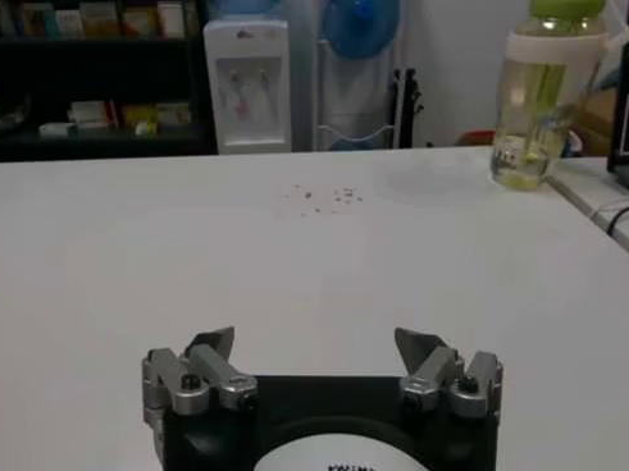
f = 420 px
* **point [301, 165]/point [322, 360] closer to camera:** point [322, 360]
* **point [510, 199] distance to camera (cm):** 55.9
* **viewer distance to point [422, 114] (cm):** 202.4
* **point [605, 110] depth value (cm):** 179.0
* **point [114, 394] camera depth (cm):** 30.5
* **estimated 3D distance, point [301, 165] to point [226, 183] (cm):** 12.3
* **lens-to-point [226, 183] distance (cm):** 60.1
